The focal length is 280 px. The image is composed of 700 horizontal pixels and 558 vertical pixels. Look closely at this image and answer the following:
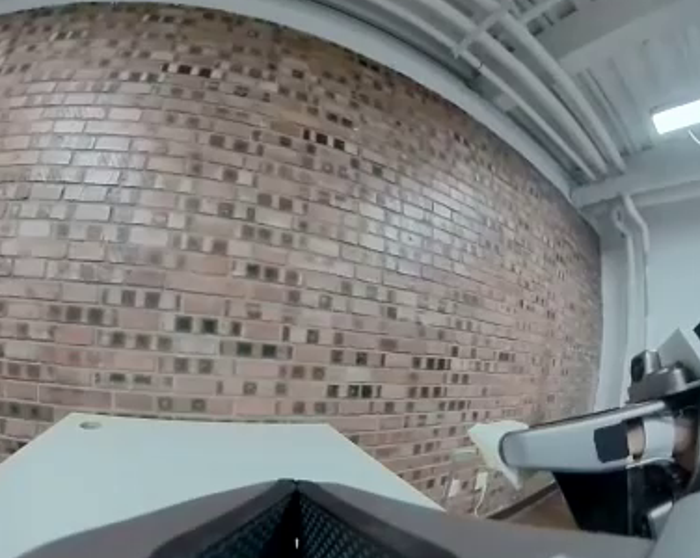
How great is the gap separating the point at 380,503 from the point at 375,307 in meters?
0.957

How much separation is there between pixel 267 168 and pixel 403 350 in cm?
82.0

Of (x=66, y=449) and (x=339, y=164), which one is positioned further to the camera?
(x=339, y=164)

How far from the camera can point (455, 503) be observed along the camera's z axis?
44.92 inches

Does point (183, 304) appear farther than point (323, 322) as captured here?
No

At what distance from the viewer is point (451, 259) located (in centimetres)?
127.5

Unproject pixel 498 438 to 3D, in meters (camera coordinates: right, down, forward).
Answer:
(0.104, 0.100, 0.163)

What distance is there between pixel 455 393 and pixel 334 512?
4.230ft

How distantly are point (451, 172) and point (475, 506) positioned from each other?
1.764 m

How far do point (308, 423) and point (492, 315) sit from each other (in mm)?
1056

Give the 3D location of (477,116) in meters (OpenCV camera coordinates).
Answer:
(0.758, -0.963, 1.582)

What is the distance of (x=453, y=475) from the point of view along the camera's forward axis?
112.4 cm

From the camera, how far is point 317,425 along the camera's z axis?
32.58 inches

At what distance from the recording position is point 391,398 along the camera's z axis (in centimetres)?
101.0

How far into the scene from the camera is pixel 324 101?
3.591 ft

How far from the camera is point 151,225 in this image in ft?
2.315

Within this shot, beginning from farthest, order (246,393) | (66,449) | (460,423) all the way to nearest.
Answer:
1. (460,423)
2. (246,393)
3. (66,449)

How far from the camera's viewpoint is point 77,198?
60.5 cm

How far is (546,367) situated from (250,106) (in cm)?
211.8

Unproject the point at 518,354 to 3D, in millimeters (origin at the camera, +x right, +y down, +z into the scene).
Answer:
(960, 380, 1477)

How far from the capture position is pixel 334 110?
1106mm

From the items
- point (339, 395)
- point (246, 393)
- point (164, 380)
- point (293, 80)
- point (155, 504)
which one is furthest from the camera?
point (293, 80)

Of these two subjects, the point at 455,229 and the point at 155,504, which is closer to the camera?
the point at 155,504
